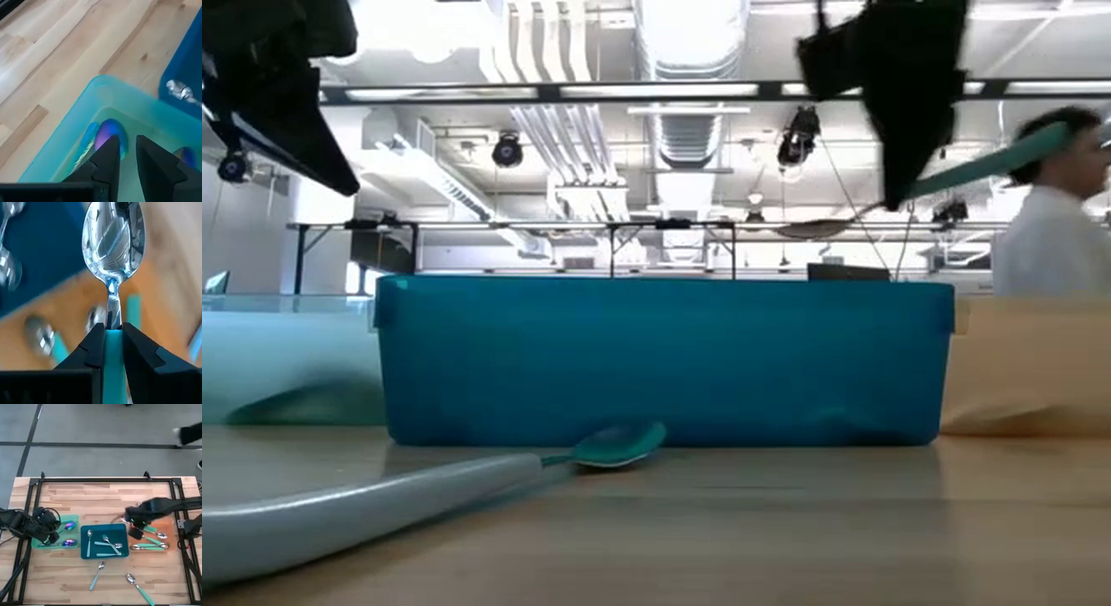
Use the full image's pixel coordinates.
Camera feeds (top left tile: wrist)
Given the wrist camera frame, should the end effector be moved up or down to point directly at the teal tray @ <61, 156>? Down
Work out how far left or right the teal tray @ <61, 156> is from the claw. Left 0.076 m
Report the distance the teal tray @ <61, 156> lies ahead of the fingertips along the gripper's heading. 0.124 m
